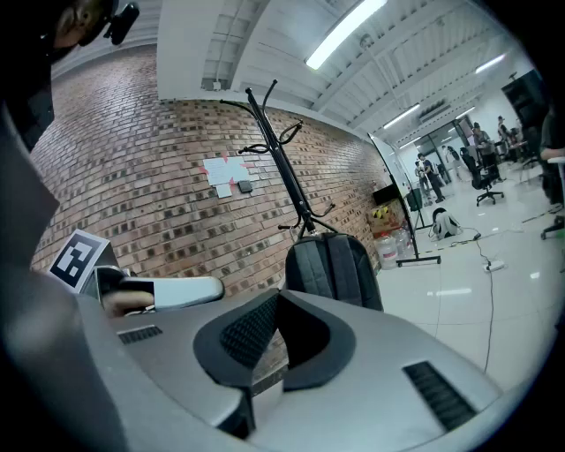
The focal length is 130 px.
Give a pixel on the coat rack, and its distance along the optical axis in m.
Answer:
(283, 155), 0.484 m

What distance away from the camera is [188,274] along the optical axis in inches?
23.55

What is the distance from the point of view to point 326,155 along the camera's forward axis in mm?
1485

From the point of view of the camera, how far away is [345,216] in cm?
136.3

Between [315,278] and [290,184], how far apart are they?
33.1cm

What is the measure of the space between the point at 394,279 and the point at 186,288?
1882mm

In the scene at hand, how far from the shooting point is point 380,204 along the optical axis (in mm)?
1891

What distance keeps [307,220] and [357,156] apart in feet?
7.61

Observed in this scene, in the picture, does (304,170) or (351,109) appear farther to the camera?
(351,109)

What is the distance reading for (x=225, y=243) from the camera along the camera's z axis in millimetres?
735

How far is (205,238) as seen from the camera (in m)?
0.68

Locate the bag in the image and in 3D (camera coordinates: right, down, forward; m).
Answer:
(333,268), at (0.144, 0.123, 0.348)

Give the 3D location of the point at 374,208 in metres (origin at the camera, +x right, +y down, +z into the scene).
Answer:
(1.248, -0.217, 1.564)

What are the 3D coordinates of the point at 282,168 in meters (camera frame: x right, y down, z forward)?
(0.002, -0.218, 0.485)

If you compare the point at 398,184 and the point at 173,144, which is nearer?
the point at 173,144

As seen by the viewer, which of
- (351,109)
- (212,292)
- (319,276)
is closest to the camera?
(212,292)

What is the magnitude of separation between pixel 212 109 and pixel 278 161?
1.04 metres

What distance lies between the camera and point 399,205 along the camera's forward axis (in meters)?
1.53

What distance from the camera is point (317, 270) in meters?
0.34
